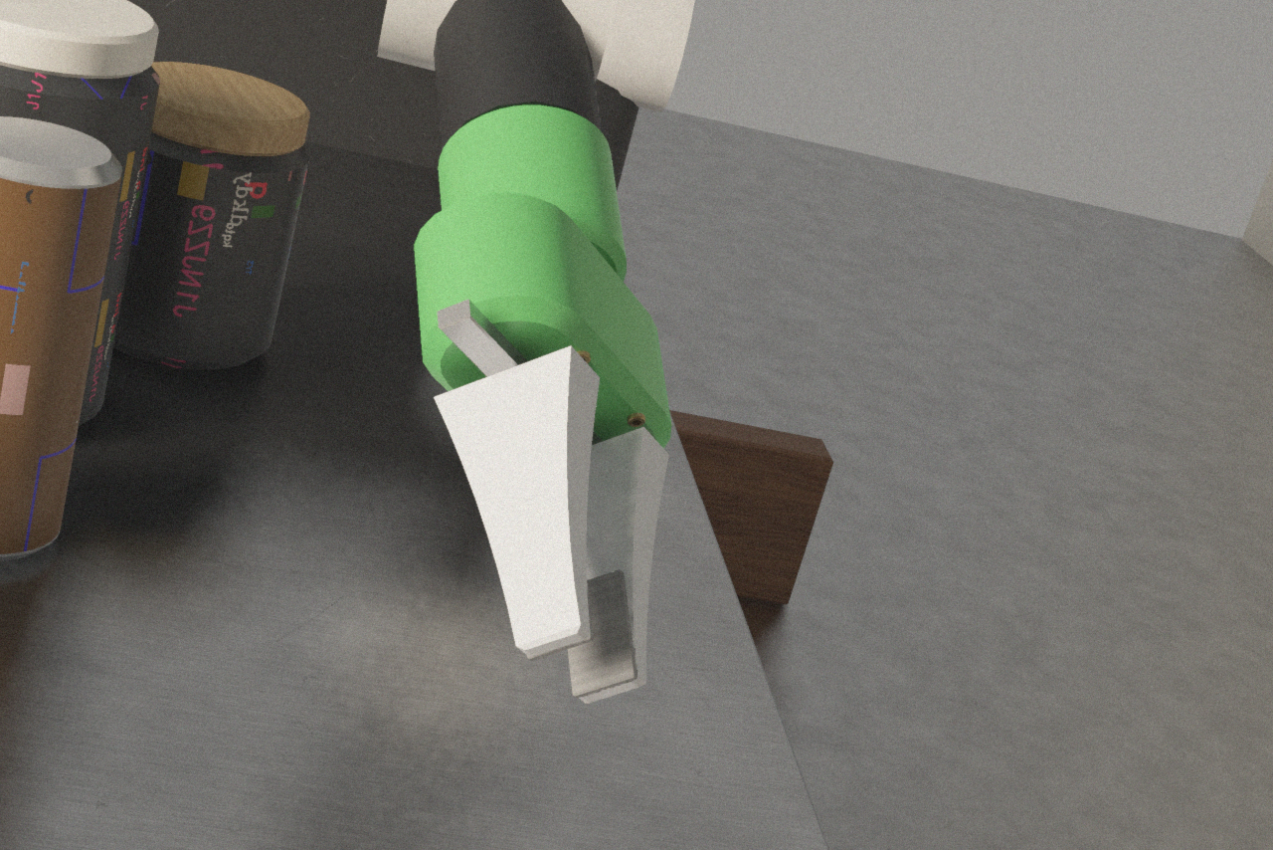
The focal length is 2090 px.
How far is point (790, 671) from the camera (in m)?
2.635
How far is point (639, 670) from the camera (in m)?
0.524
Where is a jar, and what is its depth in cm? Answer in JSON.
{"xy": [213, 219], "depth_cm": 82.1}
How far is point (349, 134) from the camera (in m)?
1.192
